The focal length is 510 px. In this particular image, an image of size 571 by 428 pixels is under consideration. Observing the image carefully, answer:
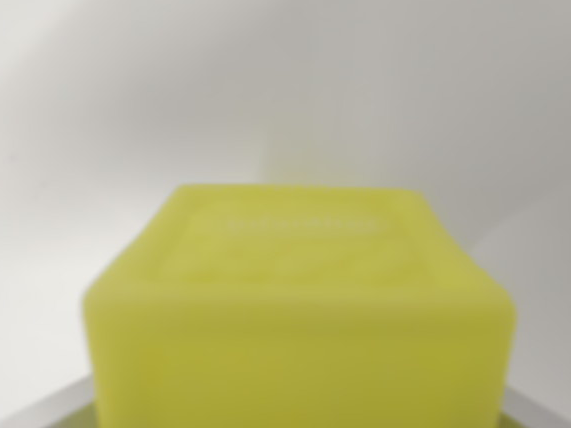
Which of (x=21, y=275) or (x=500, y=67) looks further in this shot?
(x=21, y=275)

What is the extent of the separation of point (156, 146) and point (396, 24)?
0.241 ft

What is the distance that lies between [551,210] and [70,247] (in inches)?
5.65

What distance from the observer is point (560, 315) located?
0.519ft

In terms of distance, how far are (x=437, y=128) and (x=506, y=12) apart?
3.4 centimetres

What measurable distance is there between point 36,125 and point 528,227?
145 mm

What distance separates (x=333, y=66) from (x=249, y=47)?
23 millimetres

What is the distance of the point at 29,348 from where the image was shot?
0.544ft

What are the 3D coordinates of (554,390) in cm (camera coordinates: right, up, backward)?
(8.9, -5.9, -16.7)

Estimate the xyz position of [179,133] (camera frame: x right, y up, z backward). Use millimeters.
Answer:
(-30, 23, -144)

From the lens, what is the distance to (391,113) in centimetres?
14.0

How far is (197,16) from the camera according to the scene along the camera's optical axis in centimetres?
13.4

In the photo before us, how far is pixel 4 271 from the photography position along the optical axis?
0.518ft

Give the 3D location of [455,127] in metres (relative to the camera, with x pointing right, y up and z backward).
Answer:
(0.048, 0.024, -0.141)

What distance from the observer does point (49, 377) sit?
169 mm

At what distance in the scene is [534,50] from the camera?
135 millimetres

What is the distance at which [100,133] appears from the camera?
0.14 metres

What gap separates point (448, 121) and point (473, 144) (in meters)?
0.01

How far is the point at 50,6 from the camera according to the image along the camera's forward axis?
0.441ft

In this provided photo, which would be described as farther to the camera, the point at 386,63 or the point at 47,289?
the point at 47,289

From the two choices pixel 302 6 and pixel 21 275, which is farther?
pixel 21 275
